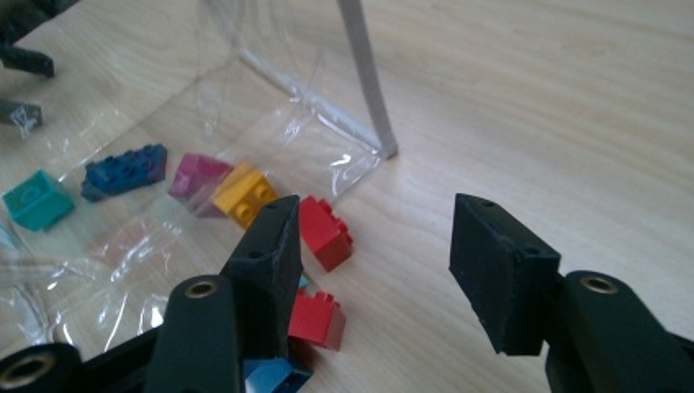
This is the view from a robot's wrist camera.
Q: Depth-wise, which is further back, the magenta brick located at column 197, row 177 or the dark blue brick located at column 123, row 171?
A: The dark blue brick.
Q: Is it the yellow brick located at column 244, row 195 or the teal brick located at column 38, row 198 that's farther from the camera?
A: The teal brick.
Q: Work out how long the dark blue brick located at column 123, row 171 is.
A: About 6.5 cm.
